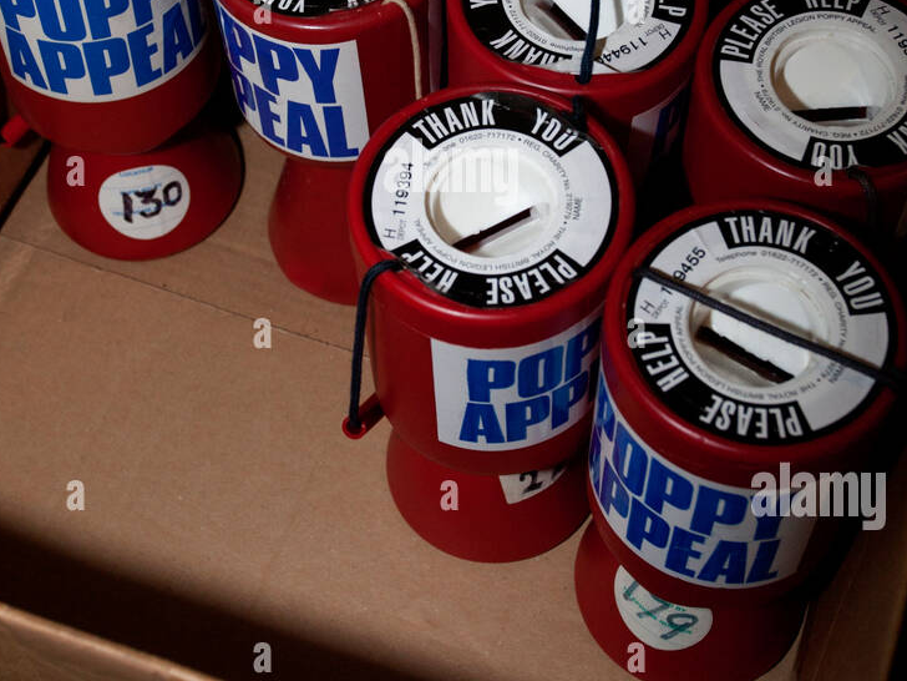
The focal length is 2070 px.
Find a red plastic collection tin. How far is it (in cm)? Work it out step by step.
Location: (487, 296)
Edges: (490, 559), (493, 91)
Apparent span = √((493 - 490)² + (559 - 91)²) = 468 px
Physical span ≈ 16.5 cm
Distance from the camera = focal length · physical span / apparent span = 2070 · 16.5 / 468 = 73.0 cm
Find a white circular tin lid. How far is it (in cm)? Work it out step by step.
Location: (749, 354)
Edges: (627, 309), (893, 344)
Apparent span = √((893 - 627)² + (344 - 309)²) = 268 px
Physical span ≈ 9.1 cm
Distance from the camera = focal length · physical span / apparent span = 2070 · 9.1 / 268 = 70.3 cm
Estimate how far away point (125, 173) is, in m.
0.89
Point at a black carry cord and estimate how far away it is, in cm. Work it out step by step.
Location: (771, 328)
Edges: (636, 270), (902, 381)
Apparent span = √((902 - 636)² + (381 - 270)²) = 288 px
Physical span ≈ 9.5 cm
Distance from the camera = focal length · physical span / apparent span = 2070 · 9.5 / 288 = 68.3 cm
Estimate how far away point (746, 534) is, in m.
0.69
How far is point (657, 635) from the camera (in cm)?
79.5
